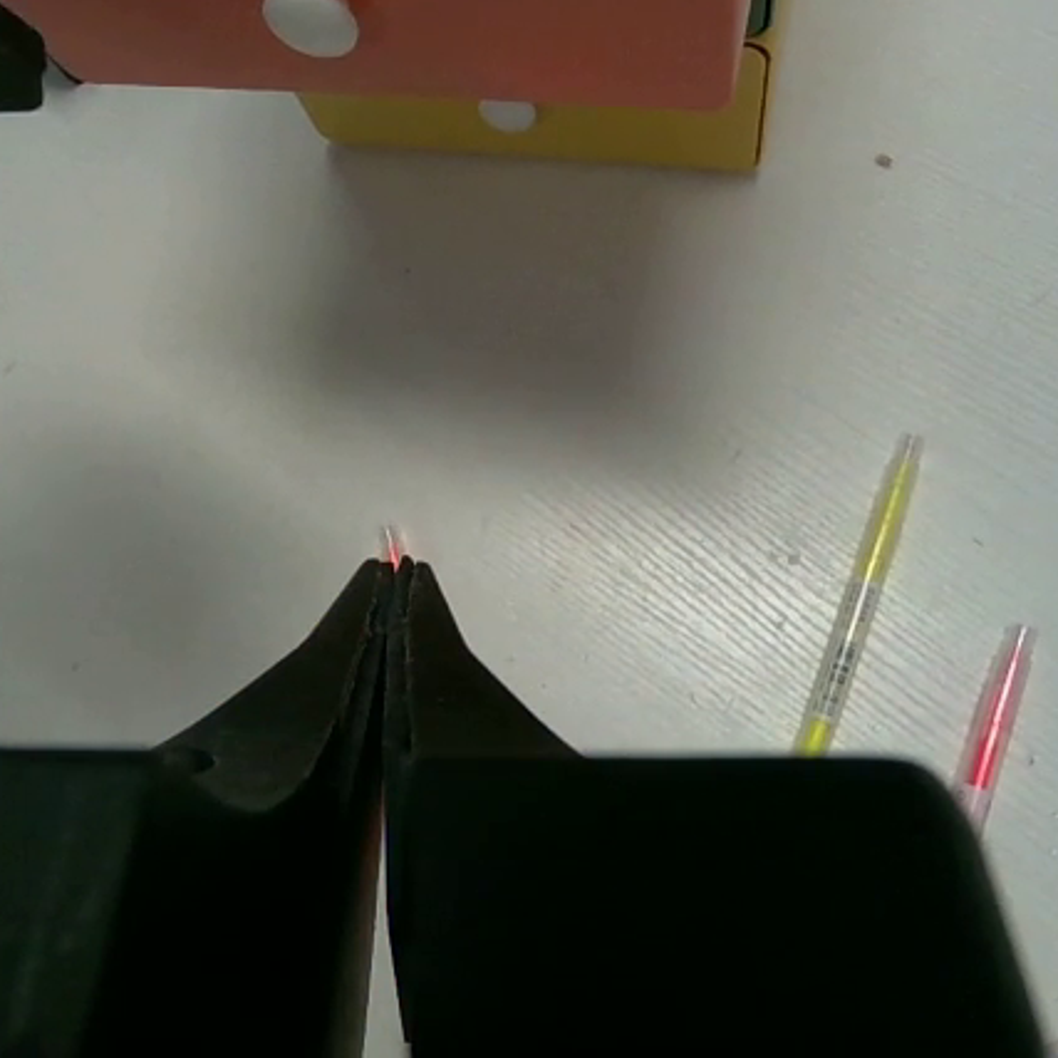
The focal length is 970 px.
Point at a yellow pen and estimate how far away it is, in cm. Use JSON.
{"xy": [880, 536], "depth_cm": 32.2}
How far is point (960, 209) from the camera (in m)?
0.350
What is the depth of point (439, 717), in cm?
8.6
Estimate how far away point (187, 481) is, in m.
0.398
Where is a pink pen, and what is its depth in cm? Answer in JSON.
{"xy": [1009, 675], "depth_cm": 30.0}
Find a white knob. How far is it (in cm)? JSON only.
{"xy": [308, 18], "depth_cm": 21.3}
